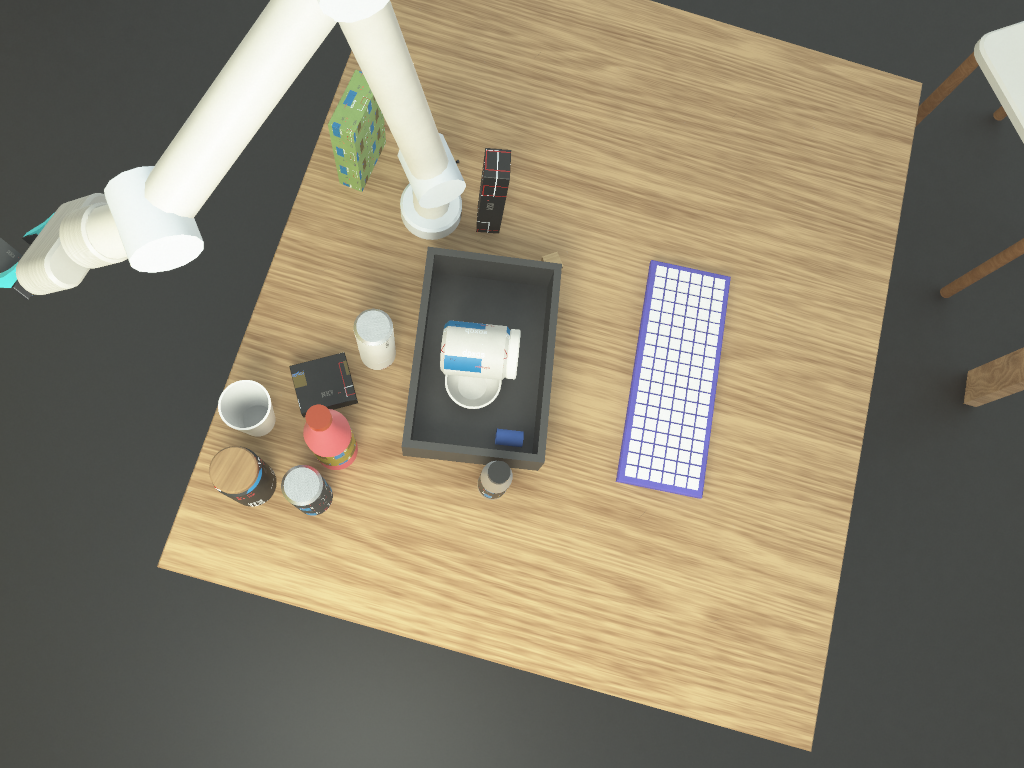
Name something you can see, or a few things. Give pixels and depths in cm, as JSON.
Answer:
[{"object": "can", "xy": [306, 490], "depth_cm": 111.3}, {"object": "keyboard", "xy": [674, 380], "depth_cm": 132.2}]

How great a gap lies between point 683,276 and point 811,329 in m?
0.224

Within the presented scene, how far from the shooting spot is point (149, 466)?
72.08 inches

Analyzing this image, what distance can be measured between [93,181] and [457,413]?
1.216m

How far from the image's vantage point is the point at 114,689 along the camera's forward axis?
171.9 cm

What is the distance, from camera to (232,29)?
210.2 centimetres

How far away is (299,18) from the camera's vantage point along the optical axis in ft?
2.537

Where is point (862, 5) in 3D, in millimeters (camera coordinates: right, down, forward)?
(929, -1003, 2300)

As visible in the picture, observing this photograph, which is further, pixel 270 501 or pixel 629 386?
pixel 629 386

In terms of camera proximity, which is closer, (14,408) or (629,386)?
(629,386)

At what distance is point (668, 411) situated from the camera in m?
1.309

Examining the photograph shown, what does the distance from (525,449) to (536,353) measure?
150 millimetres

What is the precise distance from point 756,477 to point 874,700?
0.864m

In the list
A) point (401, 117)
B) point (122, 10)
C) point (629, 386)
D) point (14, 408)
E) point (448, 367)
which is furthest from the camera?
point (122, 10)

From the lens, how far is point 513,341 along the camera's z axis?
1.212m

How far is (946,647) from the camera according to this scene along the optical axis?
1901mm

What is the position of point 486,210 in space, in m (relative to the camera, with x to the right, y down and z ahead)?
(-0.038, -0.258, 1.293)

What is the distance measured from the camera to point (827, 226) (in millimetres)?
1432
